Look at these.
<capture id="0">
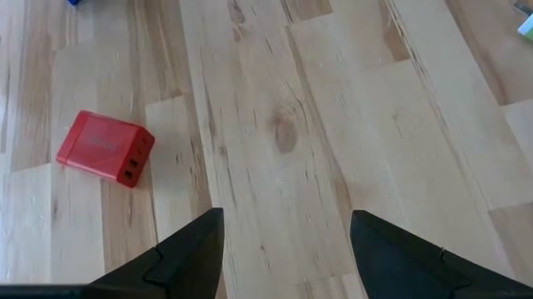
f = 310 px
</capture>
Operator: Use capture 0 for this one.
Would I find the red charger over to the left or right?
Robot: left
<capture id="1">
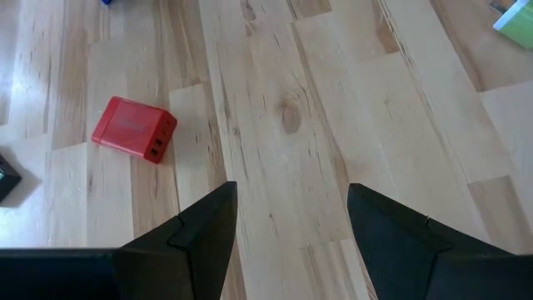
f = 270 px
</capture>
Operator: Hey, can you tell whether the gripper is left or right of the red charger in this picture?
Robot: right
